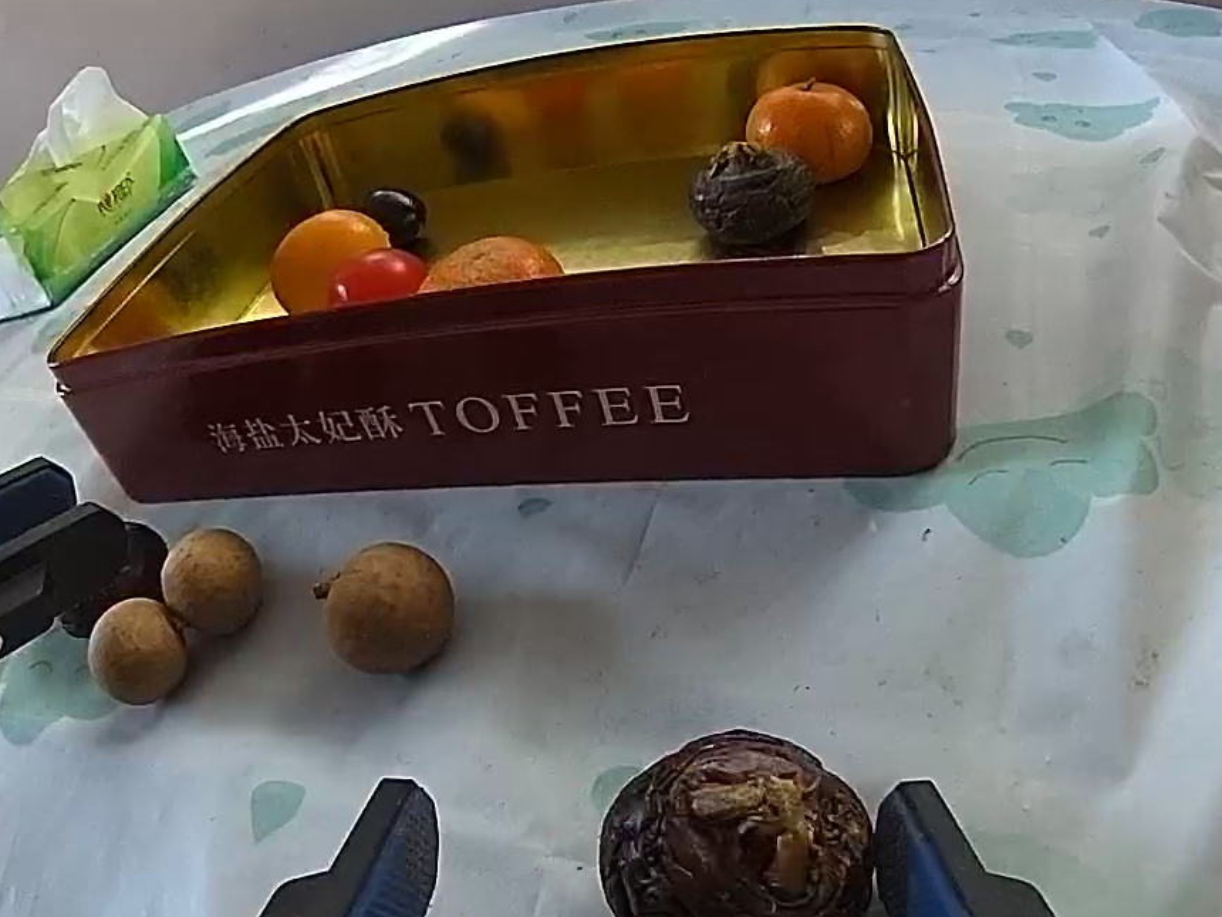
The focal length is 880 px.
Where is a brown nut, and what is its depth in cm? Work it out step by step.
Position in the image: (384, 602)
Opposite edges: (371, 547), (406, 671)
Span in the image = sqrt((406 - 371)**2 + (671 - 547)**2) = 129 px
Actual span ~ 2.4 cm
Distance from the camera = focal length * actual span / span in the image = 880 * 2.4 / 129 = 16.4 cm
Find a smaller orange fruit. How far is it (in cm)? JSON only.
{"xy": [320, 243], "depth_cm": 24.8}
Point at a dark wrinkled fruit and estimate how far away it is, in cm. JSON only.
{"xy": [731, 852], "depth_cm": 10.0}
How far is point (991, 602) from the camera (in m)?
0.150
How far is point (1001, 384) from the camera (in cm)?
19.0
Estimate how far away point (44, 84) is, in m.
0.810
